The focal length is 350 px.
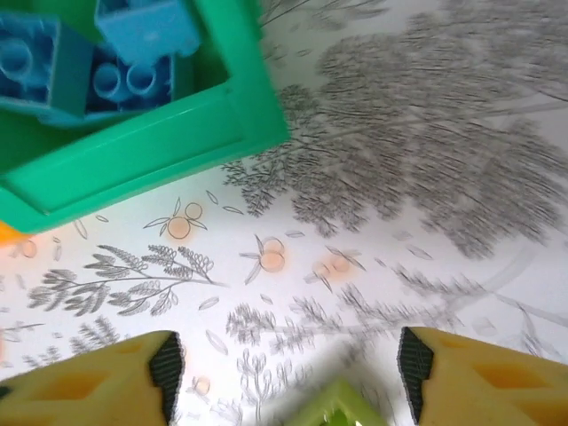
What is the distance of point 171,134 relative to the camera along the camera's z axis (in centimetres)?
12.3

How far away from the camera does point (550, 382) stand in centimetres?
6.3

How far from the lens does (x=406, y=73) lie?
5.69 inches

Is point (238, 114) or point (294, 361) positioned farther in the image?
point (294, 361)

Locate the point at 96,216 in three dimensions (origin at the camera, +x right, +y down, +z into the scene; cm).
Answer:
(-9.7, 0.2, 17.5)

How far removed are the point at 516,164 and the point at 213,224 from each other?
0.430ft

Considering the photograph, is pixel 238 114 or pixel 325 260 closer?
pixel 238 114

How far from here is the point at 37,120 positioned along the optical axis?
0.508 feet

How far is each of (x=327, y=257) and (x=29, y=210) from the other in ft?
0.40

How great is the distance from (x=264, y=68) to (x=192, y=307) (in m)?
0.11

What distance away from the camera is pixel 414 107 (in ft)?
0.47

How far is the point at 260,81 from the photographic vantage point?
109 millimetres

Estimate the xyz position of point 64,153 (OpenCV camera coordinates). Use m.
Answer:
(-0.082, -0.022, 0.126)

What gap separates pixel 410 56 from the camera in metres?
0.14

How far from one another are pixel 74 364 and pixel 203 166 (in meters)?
0.08

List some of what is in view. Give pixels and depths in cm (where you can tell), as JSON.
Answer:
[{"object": "table", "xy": [425, 177], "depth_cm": 14.4}, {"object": "lime green brick", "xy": [326, 414]}]

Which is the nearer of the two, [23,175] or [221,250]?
[23,175]

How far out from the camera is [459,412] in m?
0.07
